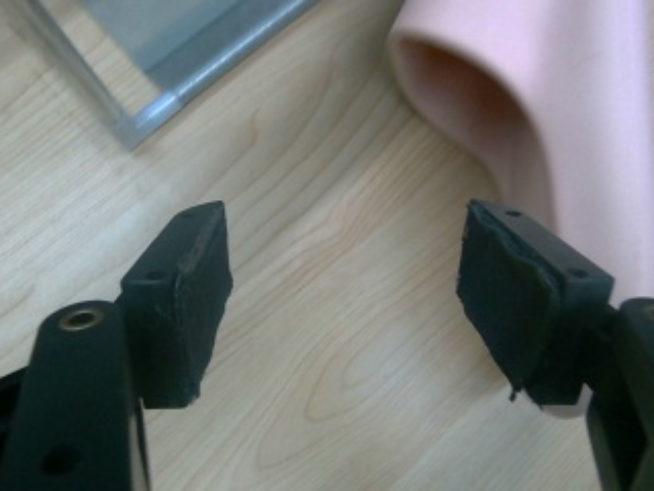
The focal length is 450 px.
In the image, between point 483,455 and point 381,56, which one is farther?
point 381,56

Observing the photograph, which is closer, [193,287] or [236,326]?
[193,287]

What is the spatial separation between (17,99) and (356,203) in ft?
0.588

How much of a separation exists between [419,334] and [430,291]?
0.021m

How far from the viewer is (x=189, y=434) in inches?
7.70

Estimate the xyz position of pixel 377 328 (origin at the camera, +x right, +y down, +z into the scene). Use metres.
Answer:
(0.023, 0.039, 0.210)

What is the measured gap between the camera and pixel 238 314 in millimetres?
207

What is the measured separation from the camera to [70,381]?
6.0 cm

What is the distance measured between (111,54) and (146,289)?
202 mm

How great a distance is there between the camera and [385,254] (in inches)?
8.52

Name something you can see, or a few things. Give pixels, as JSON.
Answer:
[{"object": "tipped slide", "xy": [536, 113]}]

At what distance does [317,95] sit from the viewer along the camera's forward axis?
0.230m

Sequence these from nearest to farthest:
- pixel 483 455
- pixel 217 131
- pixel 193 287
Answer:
pixel 193 287 < pixel 483 455 < pixel 217 131

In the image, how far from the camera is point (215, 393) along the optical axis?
200 millimetres

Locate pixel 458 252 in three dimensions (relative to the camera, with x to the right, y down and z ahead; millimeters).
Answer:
(64, 4, 219)

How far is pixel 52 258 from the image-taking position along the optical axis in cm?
20.6

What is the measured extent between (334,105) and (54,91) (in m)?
0.143

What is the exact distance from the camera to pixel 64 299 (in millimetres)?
203
